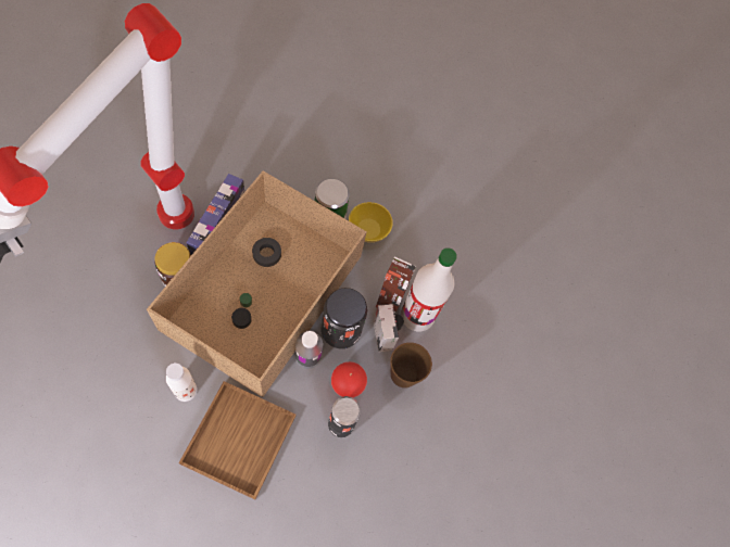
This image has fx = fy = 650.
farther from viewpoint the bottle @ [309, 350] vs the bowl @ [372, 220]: The bowl
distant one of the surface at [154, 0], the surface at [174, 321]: The surface at [154, 0]
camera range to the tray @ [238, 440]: 1.27 m
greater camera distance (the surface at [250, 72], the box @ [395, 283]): The surface at [250, 72]
